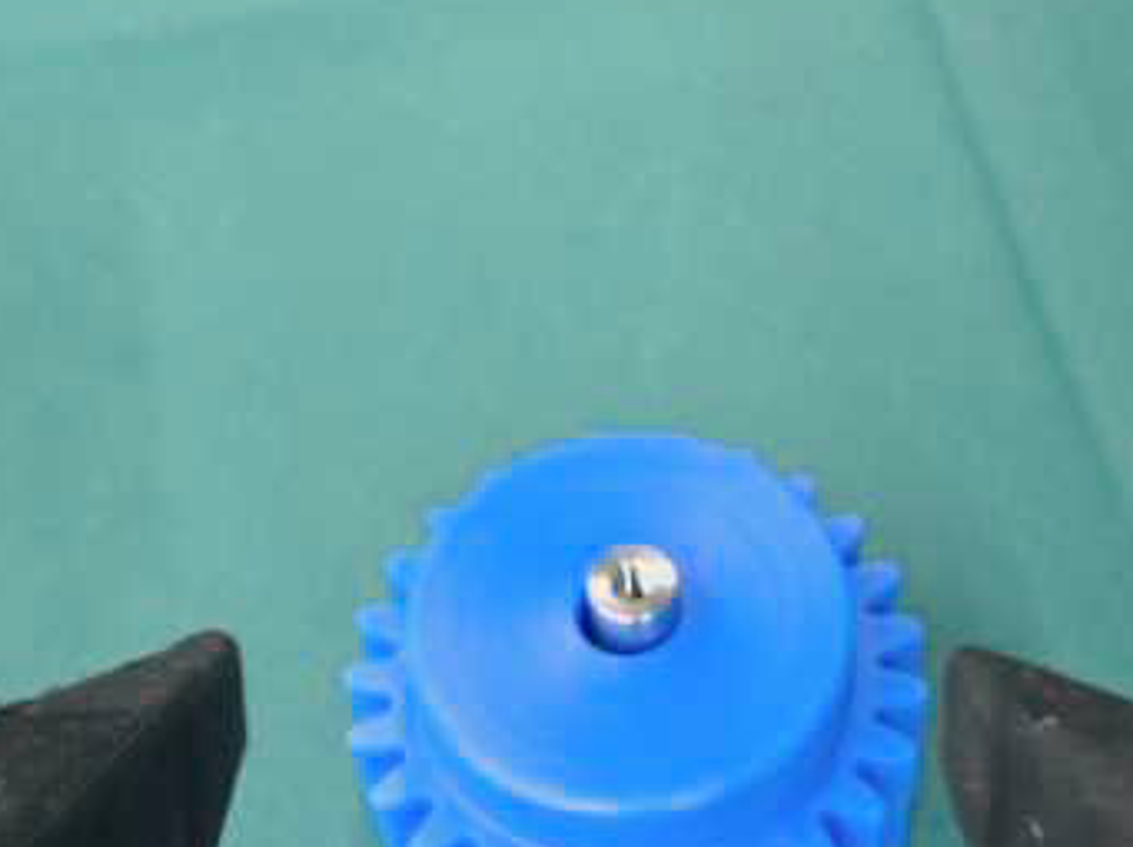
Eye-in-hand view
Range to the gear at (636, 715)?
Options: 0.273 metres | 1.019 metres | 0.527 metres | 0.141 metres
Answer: 0.273 metres
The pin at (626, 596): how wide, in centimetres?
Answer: 1.3 centimetres
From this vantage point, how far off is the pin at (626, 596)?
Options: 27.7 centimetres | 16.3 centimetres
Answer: 27.7 centimetres
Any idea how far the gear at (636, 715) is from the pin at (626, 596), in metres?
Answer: 0.016 metres
